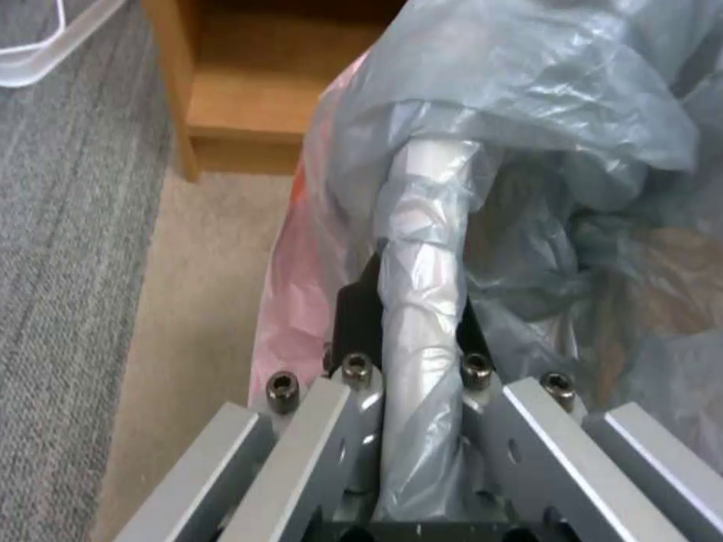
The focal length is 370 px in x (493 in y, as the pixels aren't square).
Measured in 3D, the distance from the point at column 159, row 124 to the point at column 54, row 456 is 32.7cm.
The distance from the camera to the point at column 235, row 83 is 46.6cm.
The scene depth at the point at column 17, row 253 is 39.9cm.
Seen from the camera, the point at column 159, row 124 lies at a depth of 50.8cm.
The estimated depth of the point at column 54, row 456 from the camera is 33.1cm.
The depth of the point at column 231, row 185 is 48.1cm.
